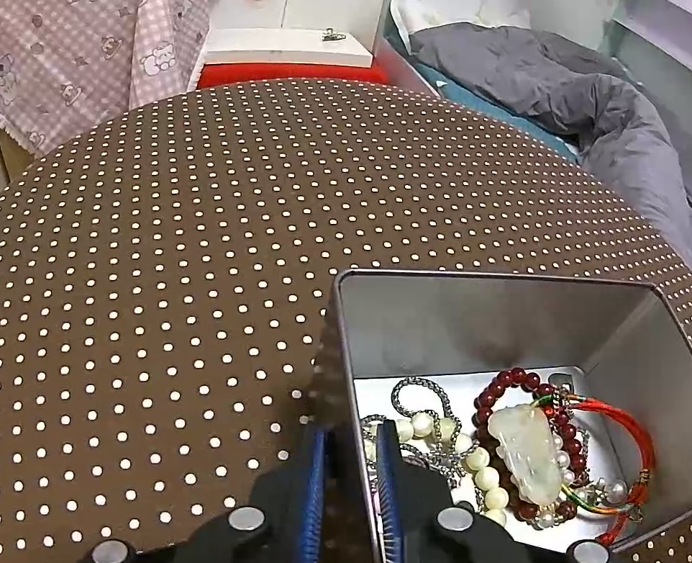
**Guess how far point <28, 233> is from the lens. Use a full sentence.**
The camera depth at point <28, 233> is 0.201 metres.

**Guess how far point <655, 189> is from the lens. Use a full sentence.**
The camera depth at point <655, 189> is 0.701 metres.

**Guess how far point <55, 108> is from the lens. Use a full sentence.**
The camera depth at point <55, 108> is 0.785 metres.

